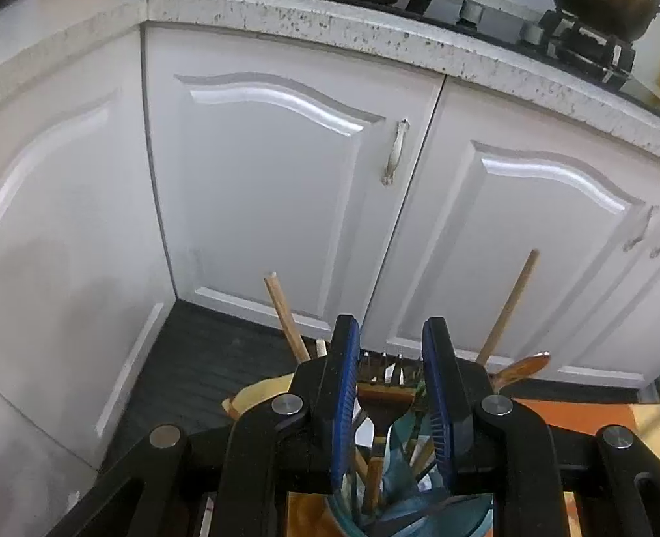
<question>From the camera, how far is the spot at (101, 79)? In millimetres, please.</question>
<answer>441 millimetres</answer>
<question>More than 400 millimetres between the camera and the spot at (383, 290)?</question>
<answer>Yes</answer>
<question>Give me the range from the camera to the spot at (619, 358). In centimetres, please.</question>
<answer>80.7 centimetres</answer>
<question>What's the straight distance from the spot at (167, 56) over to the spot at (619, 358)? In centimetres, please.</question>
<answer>116.2 centimetres</answer>
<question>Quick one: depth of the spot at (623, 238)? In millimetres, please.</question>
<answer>557 millimetres</answer>
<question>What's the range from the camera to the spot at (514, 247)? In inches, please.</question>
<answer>24.7 inches</answer>
